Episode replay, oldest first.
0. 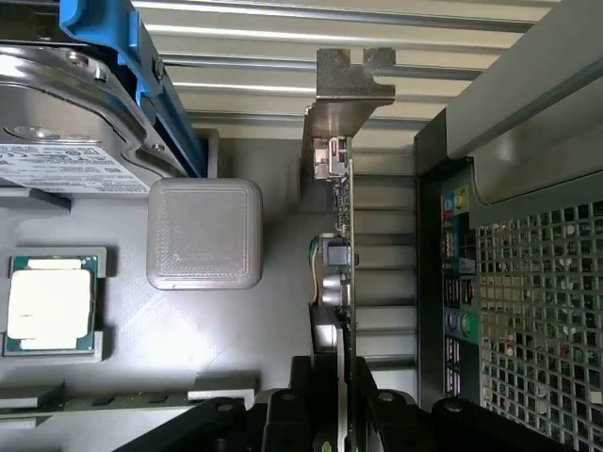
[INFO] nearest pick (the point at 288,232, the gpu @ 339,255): gpu @ 339,255
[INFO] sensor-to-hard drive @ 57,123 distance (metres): 0.114
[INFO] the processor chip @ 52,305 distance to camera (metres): 0.202
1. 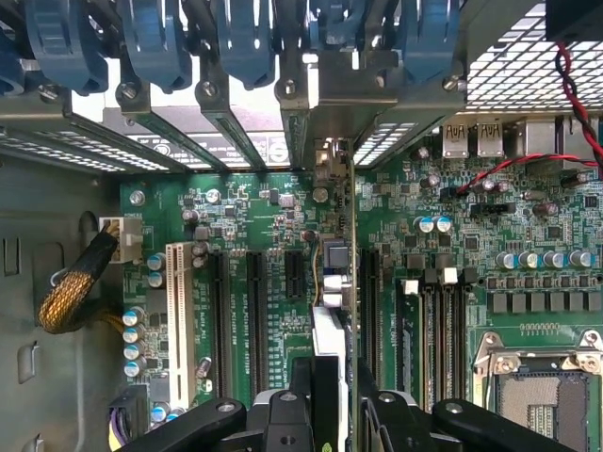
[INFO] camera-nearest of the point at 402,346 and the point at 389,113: point at 389,113
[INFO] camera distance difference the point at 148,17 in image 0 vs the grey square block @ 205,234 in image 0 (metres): 0.159
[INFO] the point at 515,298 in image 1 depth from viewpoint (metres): 0.199
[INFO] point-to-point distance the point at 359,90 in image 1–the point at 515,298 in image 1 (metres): 0.164
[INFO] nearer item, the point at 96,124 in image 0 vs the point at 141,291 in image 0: point at 96,124 in image 0
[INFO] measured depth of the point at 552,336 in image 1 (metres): 0.204
